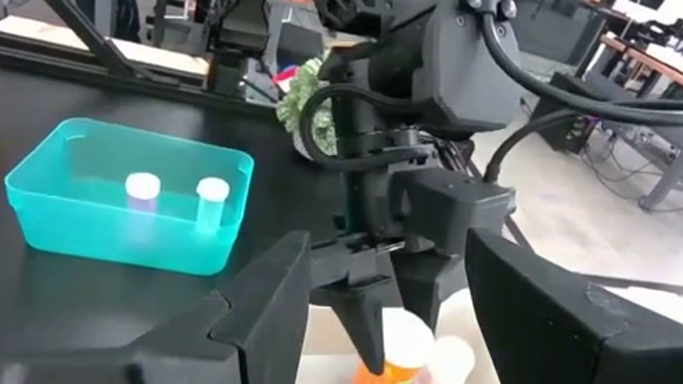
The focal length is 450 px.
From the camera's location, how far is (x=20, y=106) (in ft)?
1.812

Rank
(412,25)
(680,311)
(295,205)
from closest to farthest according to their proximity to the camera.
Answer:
(412,25) → (295,205) → (680,311)

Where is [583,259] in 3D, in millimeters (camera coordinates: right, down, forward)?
(1284, 359, 2343)

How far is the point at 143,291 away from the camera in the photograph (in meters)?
0.385

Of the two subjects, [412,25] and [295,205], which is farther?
[295,205]

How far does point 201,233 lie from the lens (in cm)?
38.3

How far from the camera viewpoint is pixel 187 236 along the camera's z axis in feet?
1.260

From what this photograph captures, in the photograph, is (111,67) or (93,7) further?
(93,7)

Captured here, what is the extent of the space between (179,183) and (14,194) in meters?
0.158

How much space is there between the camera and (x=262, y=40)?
2.089 feet

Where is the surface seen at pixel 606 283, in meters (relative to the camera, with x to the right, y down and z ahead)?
(1.335, 0.461, 2.228)

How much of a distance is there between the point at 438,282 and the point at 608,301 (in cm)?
24.9

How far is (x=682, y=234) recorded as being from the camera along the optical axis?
9.503 feet

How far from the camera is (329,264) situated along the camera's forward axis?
23.9 centimetres

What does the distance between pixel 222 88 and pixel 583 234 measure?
248.8 cm

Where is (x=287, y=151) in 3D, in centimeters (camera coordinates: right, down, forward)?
(-7.6, -5.7, 63.6)

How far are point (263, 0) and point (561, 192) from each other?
285.2cm

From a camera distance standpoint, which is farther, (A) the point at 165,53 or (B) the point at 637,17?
(B) the point at 637,17

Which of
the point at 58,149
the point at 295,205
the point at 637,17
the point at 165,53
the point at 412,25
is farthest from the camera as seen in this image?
the point at 637,17

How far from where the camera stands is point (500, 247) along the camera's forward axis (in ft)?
0.302

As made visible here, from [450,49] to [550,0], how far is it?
5500mm

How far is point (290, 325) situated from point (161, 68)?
2.386 feet

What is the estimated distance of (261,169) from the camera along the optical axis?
1.913 ft
